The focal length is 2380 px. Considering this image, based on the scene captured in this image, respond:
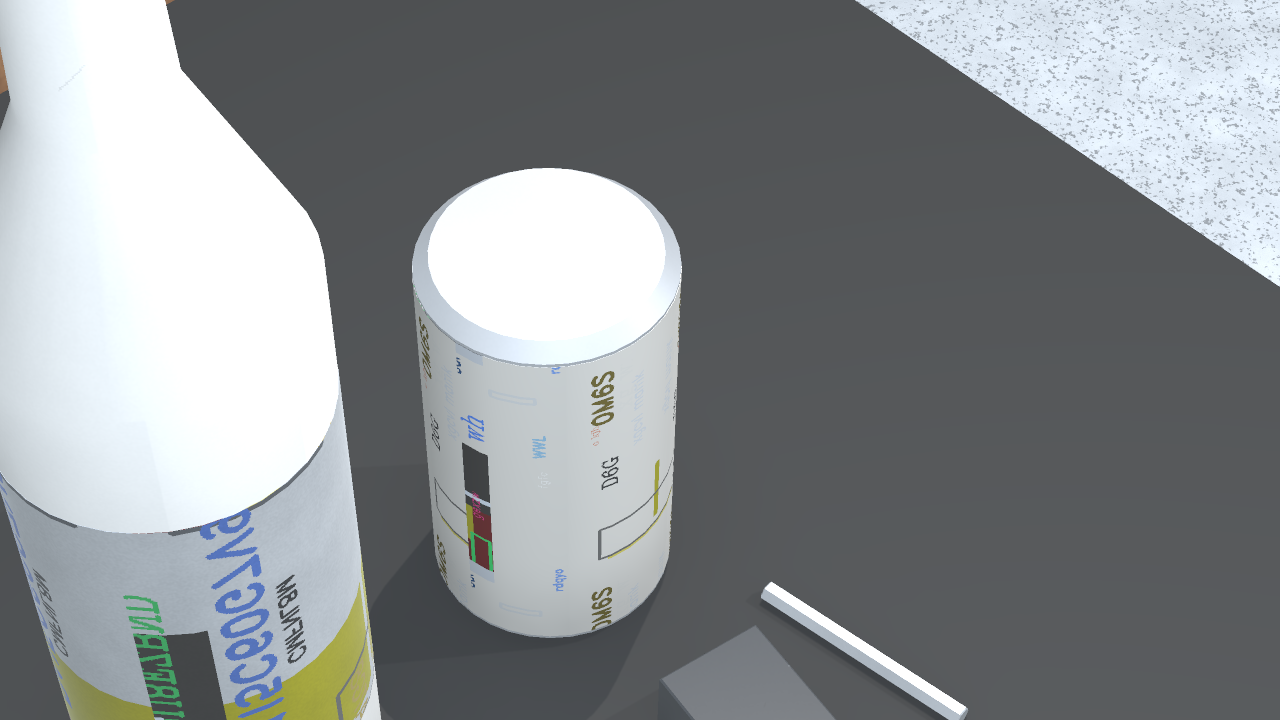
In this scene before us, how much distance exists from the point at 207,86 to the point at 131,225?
361 mm

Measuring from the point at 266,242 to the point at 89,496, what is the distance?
0.212 ft

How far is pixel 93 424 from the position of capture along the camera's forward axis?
462mm

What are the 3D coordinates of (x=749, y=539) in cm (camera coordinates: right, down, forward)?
(3.1, 5.1, 67.6)

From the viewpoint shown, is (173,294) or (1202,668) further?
(1202,668)

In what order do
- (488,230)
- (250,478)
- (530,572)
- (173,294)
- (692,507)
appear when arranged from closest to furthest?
(173,294), (250,478), (488,230), (530,572), (692,507)

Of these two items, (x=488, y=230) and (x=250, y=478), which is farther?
(x=488, y=230)

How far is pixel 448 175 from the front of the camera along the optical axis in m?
0.77

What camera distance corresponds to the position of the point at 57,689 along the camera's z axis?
2.100 ft

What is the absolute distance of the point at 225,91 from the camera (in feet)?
2.61

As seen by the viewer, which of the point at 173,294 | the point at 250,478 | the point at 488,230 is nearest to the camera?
the point at 173,294

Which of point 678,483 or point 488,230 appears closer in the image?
point 488,230

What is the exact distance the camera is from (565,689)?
0.64 meters

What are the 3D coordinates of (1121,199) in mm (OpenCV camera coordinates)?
(155, -52, 767)

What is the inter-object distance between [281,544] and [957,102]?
0.36m

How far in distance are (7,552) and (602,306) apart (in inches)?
8.16

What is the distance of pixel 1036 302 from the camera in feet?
2.42

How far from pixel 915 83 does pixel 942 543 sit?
19.2 cm

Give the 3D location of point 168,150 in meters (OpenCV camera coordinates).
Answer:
(-0.088, -0.039, 0.444)

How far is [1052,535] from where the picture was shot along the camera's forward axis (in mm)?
679

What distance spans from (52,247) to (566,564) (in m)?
0.21

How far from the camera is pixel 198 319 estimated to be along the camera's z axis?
0.46 m

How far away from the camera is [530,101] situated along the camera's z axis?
79.3 centimetres
